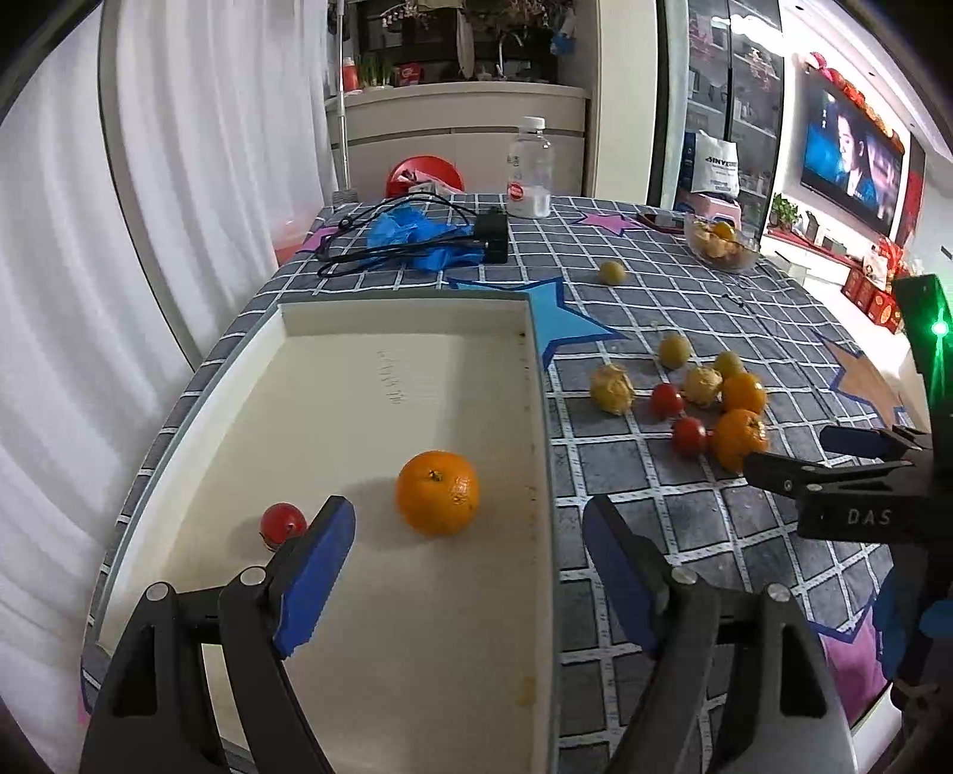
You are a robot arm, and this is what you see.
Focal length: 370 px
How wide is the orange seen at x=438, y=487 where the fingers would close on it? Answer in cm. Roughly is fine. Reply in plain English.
4 cm, roughly.
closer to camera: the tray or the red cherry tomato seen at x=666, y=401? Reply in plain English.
It's the tray.
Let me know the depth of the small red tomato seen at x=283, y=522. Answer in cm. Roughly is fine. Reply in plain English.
15 cm, roughly.
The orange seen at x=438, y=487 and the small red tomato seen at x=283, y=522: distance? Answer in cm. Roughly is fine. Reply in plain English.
About 7 cm apart.
